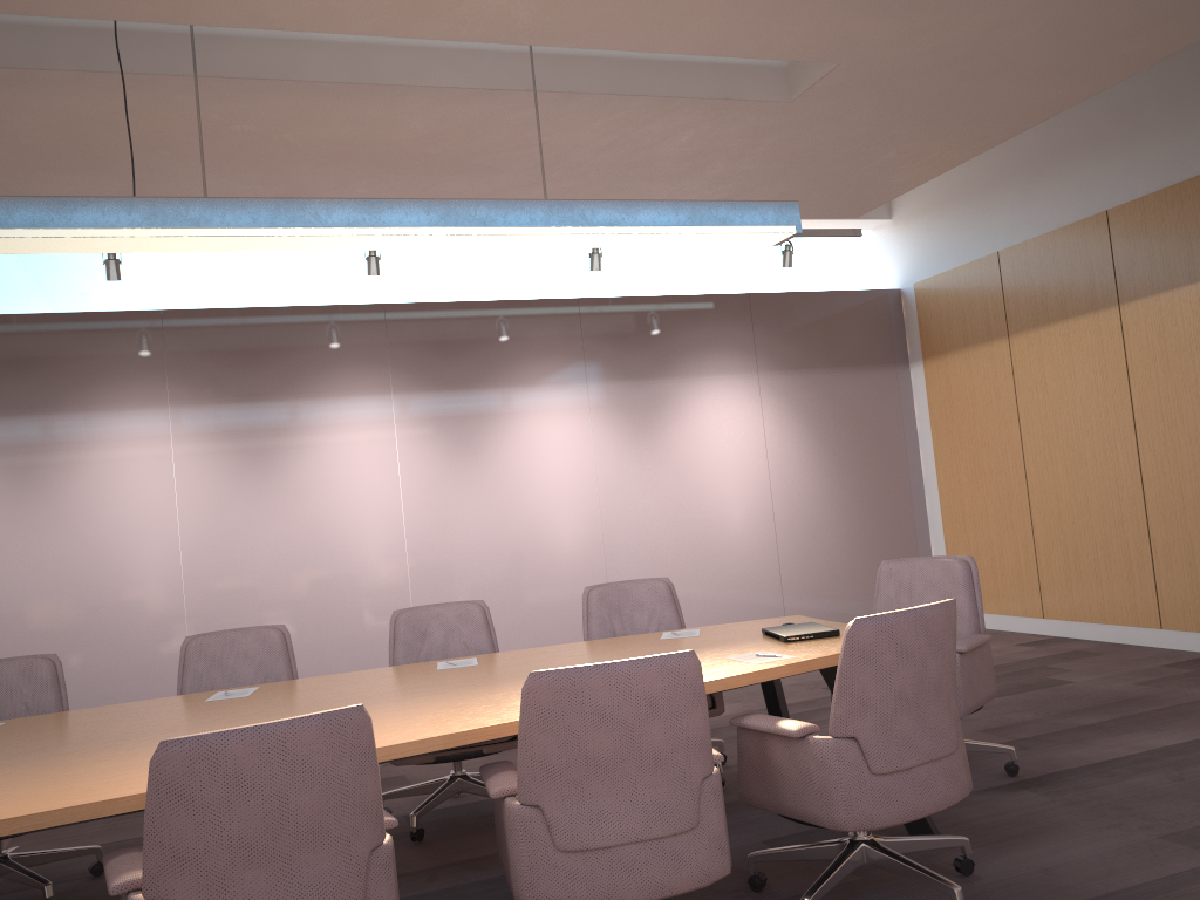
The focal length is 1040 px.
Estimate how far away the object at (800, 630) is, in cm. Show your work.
Edges: (764, 634), (835, 628)
Real size ≈ 29.1 cm
Size in the image = √((835 − 764)² + (634 − 628)²) = 71 px
Depth = focal length × real size / size in the image = 1040 × 29.1 / 71 = 426.3 cm
